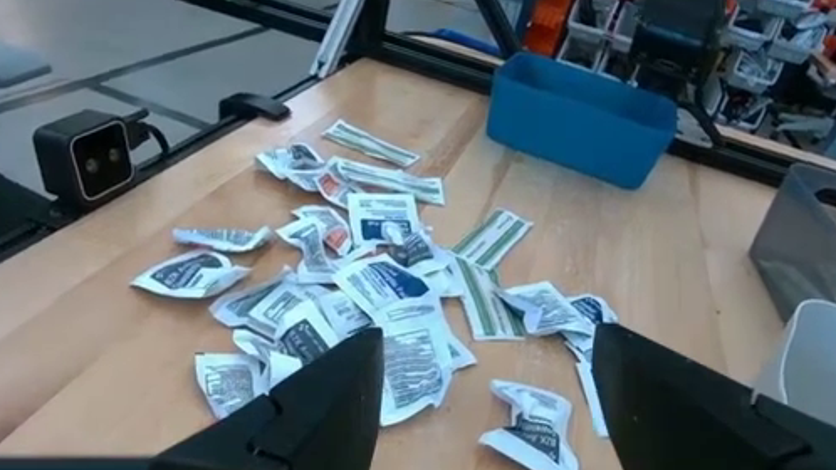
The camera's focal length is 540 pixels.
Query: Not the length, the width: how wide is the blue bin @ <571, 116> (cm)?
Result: It measures about 17.6 cm.
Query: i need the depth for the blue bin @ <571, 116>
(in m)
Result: I'd estimate 0.528 m.
